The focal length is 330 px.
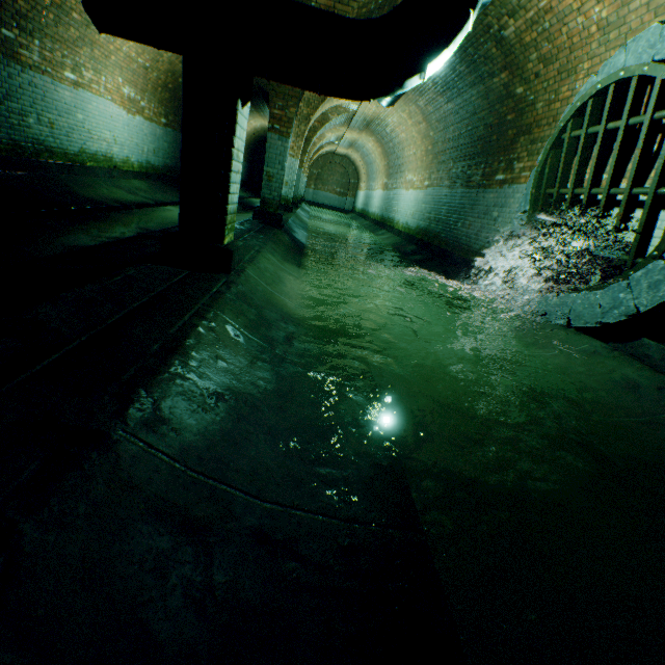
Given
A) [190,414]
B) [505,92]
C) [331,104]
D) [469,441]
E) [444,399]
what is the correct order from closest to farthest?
1. [190,414]
2. [469,441]
3. [444,399]
4. [505,92]
5. [331,104]

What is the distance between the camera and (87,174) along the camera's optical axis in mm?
8398

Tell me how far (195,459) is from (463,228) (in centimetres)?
863

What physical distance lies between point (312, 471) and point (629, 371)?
368cm

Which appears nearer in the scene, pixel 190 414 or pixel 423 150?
pixel 190 414

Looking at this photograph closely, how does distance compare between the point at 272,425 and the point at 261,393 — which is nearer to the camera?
the point at 272,425

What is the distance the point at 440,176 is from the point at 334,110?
22.3 ft

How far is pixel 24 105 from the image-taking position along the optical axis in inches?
252

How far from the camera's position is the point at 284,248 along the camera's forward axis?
578 centimetres

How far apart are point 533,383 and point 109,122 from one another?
11.7 metres

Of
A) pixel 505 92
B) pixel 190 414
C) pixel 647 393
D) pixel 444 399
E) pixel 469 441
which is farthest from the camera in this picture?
pixel 505 92

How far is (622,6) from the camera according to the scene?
13.1 feet

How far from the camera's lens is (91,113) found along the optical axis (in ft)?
27.2

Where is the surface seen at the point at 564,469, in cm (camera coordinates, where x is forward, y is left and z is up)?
(230, -161, -94)

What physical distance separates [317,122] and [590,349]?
15175 mm

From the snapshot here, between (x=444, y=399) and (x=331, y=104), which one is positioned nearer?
(x=444, y=399)

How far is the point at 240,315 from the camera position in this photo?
8.27ft

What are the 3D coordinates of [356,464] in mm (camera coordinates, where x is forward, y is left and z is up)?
(1697, -125, -676)

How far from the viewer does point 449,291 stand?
21.4 feet

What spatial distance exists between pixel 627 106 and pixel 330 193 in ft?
96.1

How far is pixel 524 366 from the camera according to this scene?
3.63 meters

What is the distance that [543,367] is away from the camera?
12.1 ft

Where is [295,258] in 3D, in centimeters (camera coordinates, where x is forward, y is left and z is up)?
(578, 64, 129)
